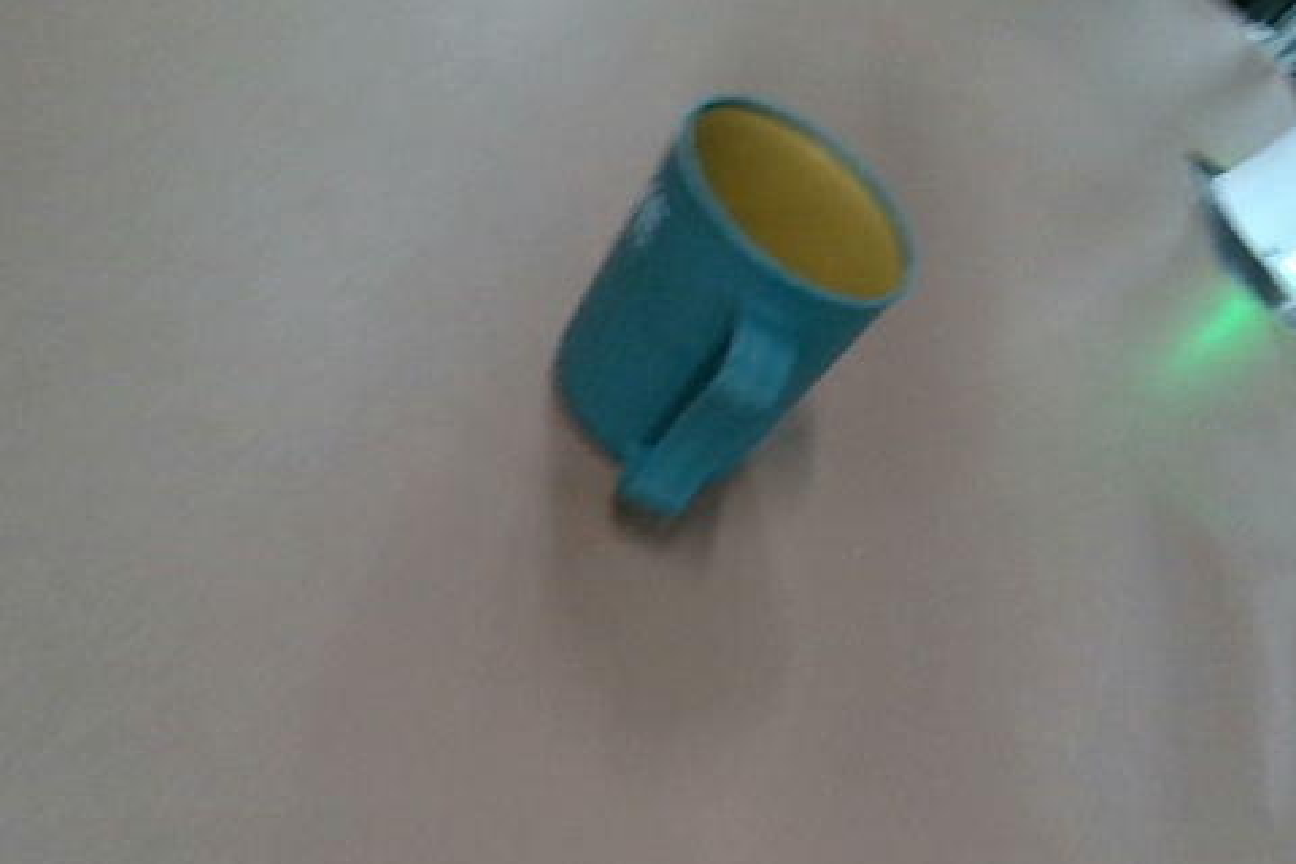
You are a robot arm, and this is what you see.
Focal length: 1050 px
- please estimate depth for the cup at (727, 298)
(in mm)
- roughly 283 mm
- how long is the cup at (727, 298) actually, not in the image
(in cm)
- roughly 12.0 cm
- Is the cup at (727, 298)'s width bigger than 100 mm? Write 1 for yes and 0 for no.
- 0
